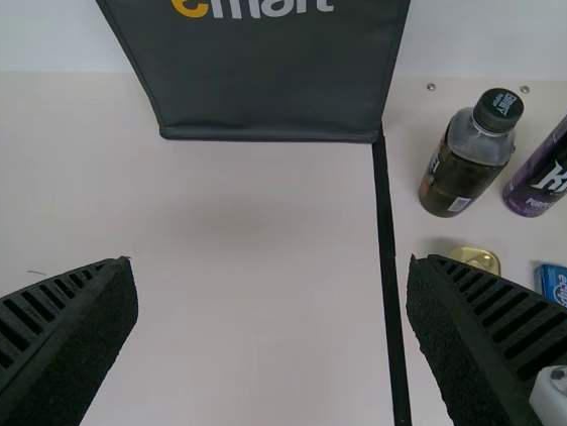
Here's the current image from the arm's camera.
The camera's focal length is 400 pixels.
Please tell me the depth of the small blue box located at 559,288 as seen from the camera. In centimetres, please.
I'd say 43.0 centimetres.
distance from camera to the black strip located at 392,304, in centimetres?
It's roughly 45.1 centimetres from the lens.
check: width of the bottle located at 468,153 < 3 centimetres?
no
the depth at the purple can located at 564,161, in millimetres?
Maybe 399 millimetres.
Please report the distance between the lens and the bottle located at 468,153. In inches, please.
Somewhere near 15.4 inches.
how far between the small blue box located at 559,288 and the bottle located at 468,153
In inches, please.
Best guess: 7.3 inches.
